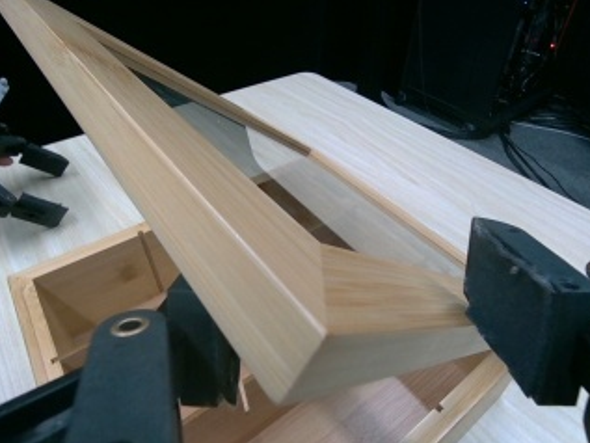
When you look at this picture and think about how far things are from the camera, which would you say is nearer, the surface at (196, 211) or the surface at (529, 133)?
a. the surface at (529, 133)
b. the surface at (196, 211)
b

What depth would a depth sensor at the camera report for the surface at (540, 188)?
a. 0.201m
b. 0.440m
b

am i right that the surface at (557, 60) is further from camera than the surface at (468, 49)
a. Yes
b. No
a

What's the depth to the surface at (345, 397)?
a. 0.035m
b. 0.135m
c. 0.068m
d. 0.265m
d

